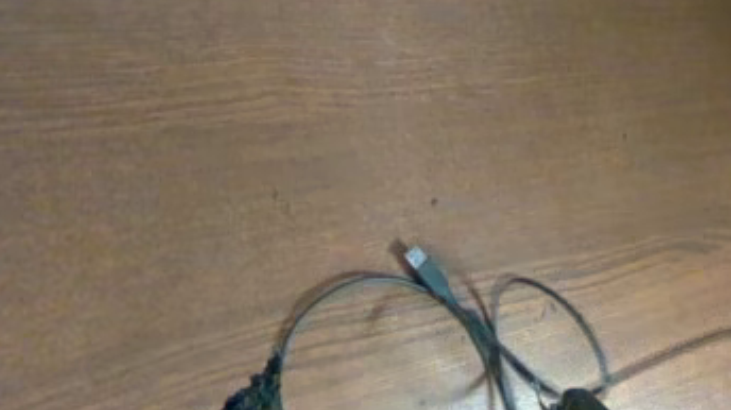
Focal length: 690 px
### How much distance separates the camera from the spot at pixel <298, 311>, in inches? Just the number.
17.6

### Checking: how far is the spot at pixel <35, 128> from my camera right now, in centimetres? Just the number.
40.8

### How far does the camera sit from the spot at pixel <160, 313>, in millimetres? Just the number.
414

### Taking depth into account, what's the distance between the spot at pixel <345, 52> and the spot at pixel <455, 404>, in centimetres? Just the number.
26.1

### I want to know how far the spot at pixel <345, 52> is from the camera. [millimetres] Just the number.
501

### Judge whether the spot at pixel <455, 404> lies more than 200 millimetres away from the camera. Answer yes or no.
yes

